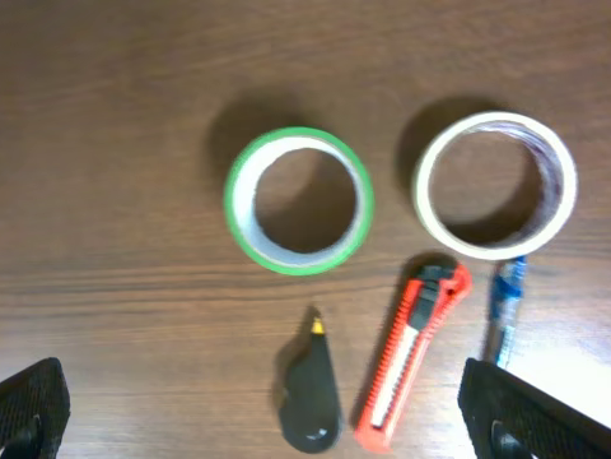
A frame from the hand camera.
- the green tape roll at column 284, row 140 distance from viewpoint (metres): 0.258
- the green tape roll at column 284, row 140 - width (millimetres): 90
